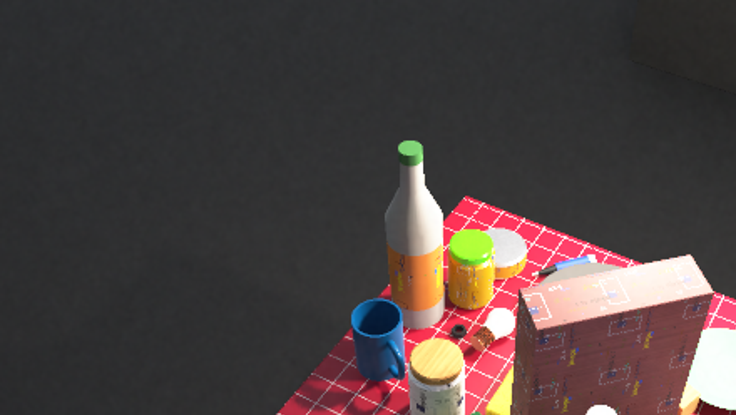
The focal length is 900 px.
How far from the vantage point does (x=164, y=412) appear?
6.525 ft

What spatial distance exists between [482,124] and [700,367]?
1.56 m

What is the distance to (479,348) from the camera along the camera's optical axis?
1240mm

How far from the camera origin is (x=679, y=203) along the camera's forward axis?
7.771 feet

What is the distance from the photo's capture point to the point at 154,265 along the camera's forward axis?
232.6 cm

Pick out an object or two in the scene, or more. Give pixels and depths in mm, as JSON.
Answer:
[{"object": "bulb", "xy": [494, 328], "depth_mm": 1241}, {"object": "jar", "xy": [437, 384], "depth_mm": 1086}, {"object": "plate", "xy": [733, 370], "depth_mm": 1186}]

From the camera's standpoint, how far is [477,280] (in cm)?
126.7

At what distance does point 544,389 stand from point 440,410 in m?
0.19

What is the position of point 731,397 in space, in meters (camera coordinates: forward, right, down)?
(1.153, 0.494, 0.258)

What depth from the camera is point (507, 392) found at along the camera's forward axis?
3.833ft

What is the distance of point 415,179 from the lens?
1137mm

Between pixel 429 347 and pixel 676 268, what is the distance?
0.33m

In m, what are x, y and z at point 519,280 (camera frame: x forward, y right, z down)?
(1.351, 0.230, 0.110)

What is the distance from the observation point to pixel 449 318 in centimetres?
130.5
